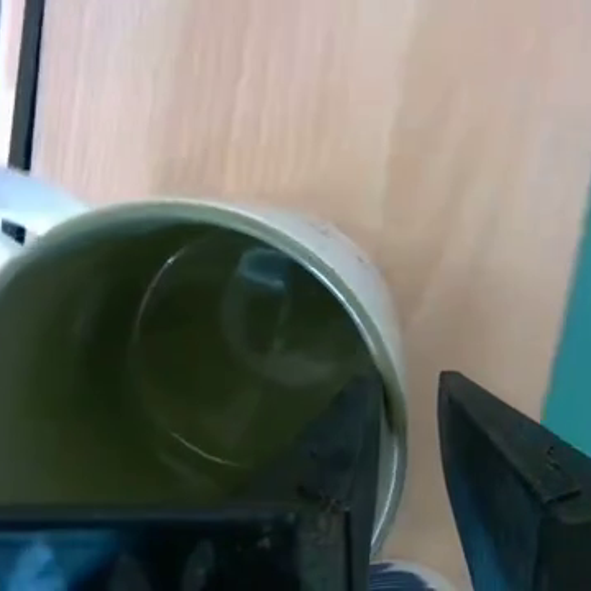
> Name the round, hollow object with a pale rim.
a mug
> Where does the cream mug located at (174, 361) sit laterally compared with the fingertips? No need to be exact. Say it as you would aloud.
Left three inches.
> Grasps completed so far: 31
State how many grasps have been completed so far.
31 grasps have been completed so far.
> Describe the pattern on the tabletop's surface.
light wood grain
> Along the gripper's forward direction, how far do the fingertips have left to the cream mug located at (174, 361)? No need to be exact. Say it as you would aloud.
Two inches.
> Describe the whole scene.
A close-up, slightly blurry view looks down into a pale mug on a light wooden surface. Black gripper parts reach in from the bottom, with one finger inside the mug and the other outside it. A teal area shows at the right edge, and part of a white and dark blue object peeks in at the bottom.
